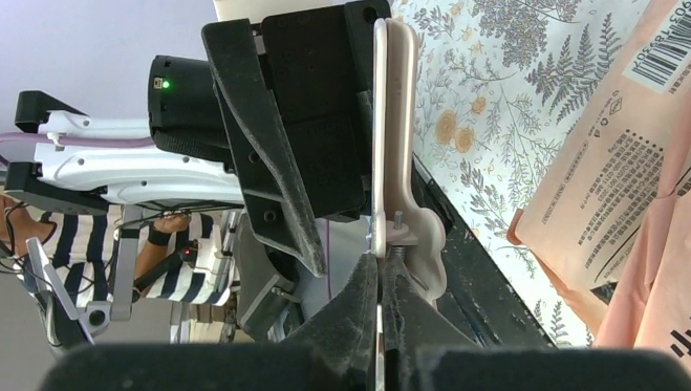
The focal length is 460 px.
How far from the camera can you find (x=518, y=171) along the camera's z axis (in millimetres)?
403

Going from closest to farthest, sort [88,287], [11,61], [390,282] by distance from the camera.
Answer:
1. [390,282]
2. [11,61]
3. [88,287]

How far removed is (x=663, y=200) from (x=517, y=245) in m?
0.175

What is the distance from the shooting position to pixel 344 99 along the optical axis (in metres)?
0.221

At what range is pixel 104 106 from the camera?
0.705 metres

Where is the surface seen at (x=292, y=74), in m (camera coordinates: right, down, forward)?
(-0.024, -0.056, 0.215)

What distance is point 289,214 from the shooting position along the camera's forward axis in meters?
0.188

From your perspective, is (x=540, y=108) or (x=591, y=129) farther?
(x=540, y=108)

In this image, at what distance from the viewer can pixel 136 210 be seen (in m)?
0.810

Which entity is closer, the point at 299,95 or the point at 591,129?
the point at 299,95

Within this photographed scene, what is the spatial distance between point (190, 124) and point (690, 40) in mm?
290

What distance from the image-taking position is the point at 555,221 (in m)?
0.294

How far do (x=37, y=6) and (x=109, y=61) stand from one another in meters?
0.097

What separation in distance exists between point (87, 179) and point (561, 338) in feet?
1.403

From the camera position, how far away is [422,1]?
601 millimetres

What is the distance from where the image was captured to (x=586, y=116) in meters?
0.282

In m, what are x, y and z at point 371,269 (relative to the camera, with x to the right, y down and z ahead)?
(0.007, 0.020, 0.123)

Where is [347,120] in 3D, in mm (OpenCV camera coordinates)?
(2, -37, 224)

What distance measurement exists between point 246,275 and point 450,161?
55.6cm

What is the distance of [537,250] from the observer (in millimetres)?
313

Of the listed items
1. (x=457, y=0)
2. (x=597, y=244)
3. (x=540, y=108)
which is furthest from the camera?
(x=457, y=0)

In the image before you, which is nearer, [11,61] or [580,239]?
[580,239]

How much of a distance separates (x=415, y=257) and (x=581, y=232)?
0.574ft
